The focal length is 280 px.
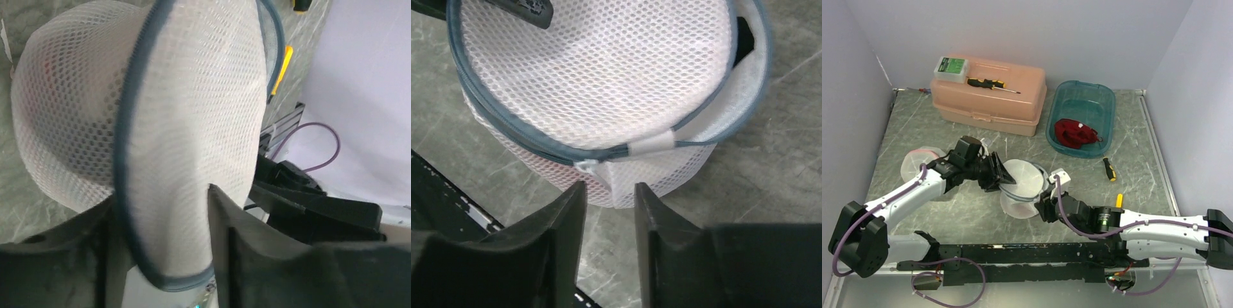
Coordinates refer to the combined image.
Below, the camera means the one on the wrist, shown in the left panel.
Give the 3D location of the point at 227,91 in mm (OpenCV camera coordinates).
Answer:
(12, -35, 160)

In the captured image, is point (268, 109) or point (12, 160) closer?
point (12, 160)

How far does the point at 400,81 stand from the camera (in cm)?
59.4

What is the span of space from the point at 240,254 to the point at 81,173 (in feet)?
0.313

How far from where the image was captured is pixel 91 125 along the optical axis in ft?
0.411

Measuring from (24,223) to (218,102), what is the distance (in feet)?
0.648

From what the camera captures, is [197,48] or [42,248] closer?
[42,248]

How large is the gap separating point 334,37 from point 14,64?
0.650m

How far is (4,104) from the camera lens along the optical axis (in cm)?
17.2

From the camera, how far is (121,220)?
0.106 m

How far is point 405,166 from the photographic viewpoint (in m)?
0.644

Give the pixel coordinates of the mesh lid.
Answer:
(187, 96)

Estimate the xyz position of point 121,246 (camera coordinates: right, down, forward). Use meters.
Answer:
(-0.035, 0.038, 0.111)

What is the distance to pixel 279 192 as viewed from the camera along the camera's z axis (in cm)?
25.2

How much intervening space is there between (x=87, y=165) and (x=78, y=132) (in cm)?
1.6

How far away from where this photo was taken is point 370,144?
0.671 m

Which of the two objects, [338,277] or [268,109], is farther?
[268,109]

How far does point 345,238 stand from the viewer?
9.44 inches
